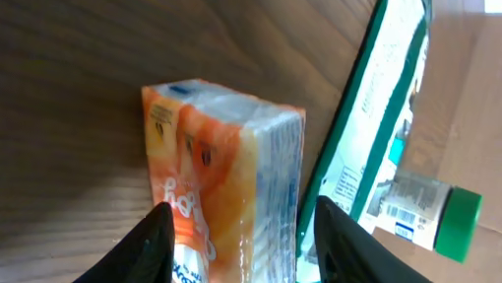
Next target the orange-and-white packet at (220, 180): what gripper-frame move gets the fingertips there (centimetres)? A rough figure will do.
left: 0 / up: 2 / back: 1
